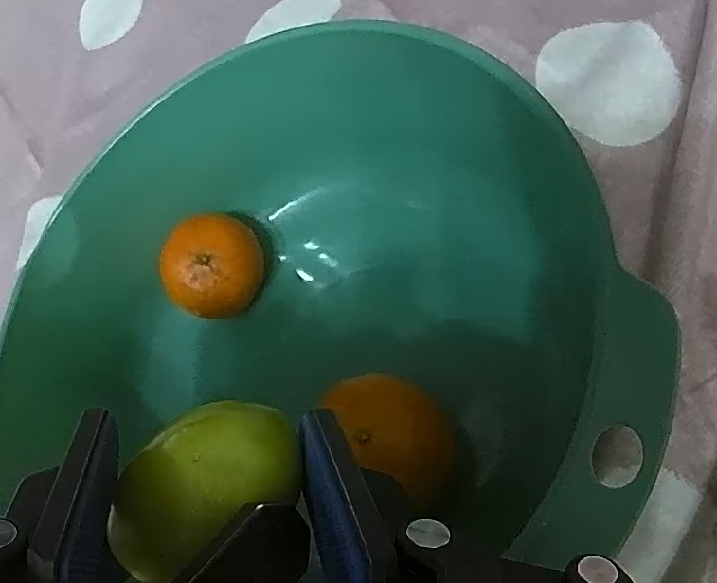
The spot at [301, 307] is at a depth of 0.23 m.
As the crow flies, the spot at [528, 275] to the spot at [671, 18] is 0.15 m.
From the viewpoint of this photo, the spot at [528, 275] is 0.18 m away.
The camera is separated from the spot at [172, 208] by 0.23 m.
The spot at [438, 411] sits 0.17 m from the camera.
The estimated depth of the spot at [369, 209] from the camera is 0.22 m.
The z-distance from the camera to the spot at [70, 517] is 0.08 m.
